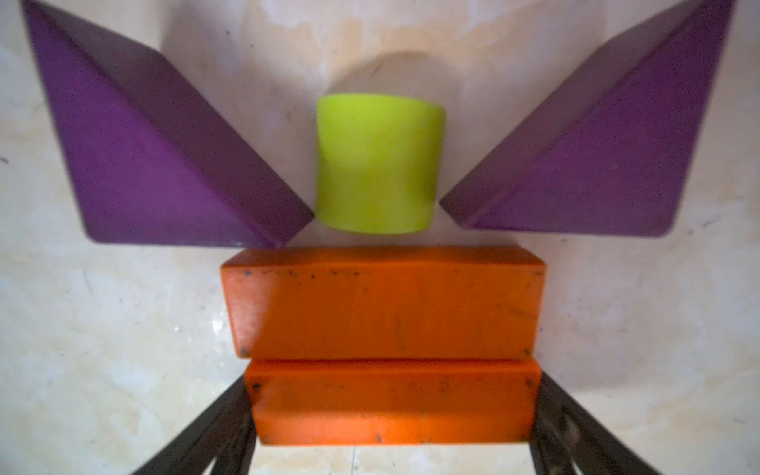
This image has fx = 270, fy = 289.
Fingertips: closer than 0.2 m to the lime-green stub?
Yes
